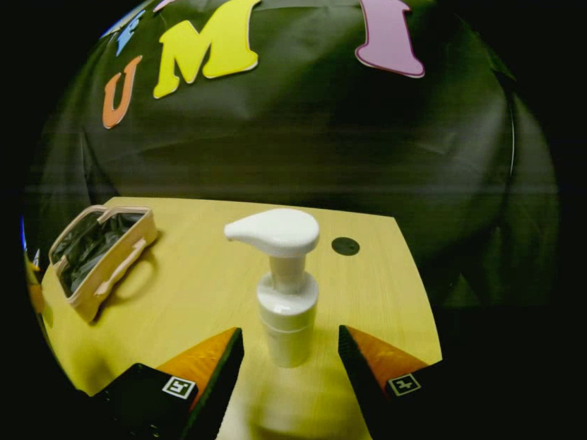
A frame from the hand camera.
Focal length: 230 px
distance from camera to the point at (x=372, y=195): 56.7cm
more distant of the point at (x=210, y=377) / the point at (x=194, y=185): the point at (x=194, y=185)
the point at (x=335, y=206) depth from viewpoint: 59.6cm
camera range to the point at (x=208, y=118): 51.6cm
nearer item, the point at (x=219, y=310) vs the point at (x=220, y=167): the point at (x=219, y=310)
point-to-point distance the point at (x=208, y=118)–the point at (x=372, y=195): 47.2cm
